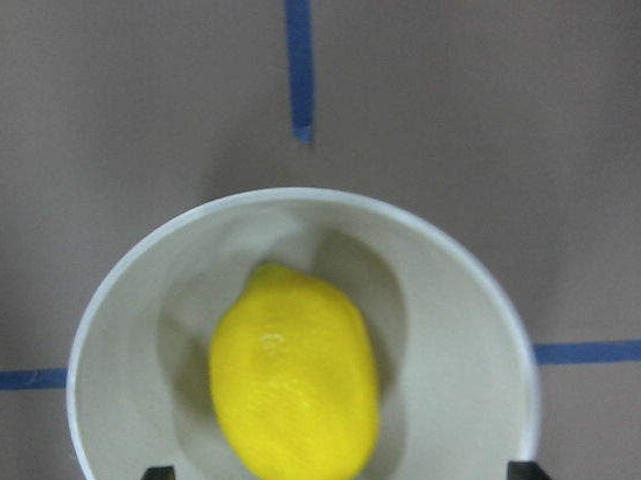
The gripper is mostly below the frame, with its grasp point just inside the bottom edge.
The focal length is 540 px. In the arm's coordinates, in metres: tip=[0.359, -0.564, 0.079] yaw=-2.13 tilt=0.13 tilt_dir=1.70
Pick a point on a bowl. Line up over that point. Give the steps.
Bowl: pixel (453, 352)
Spot straight below the gripper: (339, 434)
Gap right in the image ≈ 0.043 m
Gap up in the image ≈ 0.018 m
Image right, in the arm's axes = (cos(yaw), sin(yaw)) = (cos(-2.13), sin(-2.13)) = (-0.531, -0.848)
Image up, in the arm's axes = (-sin(yaw), cos(yaw)) = (0.848, -0.531)
Move = gap right × image right + gap up × image up = 0.043 × (-0.531, -0.848) + 0.018 × (0.848, -0.531) = (-0.008, -0.046) m
New position = tip + move = (0.359, -0.564) + (-0.008, -0.046) = (0.351, -0.610) m
Length of the move = √((-0.008)² + (-0.046)²) = 0.047 m
Lined up before moving (within 0.02 m)? 0.047 ≥ 0.02, so no
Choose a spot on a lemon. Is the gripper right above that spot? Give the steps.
Lemon: pixel (295, 378)
Spot straight below the gripper: (339, 434)
Gap right in the image ≈ -0.015 m
Gap up in the image ≈ 0.020 m
Image right, in the arm's axes = (cos(yaw), sin(yaw)) = (cos(-2.13), sin(-2.13)) = (-0.531, -0.848)
Image up, in the arm's axes = (-sin(yaw), cos(yaw)) = (0.848, -0.531)
Move = gap right × image right + gap up × image up = -0.015 × (-0.531, -0.848) + 0.020 × (0.848, -0.531) = (0.025, 0.002) m
New position = tip + move = (0.359, -0.564) + (0.025, 0.002) = (0.384, -0.562) m
Length of the move = √(0.025² + 0.002²) = 0.025 m
Lined up (within 0.02 m)? 0.025 ≥ 0.02, so no
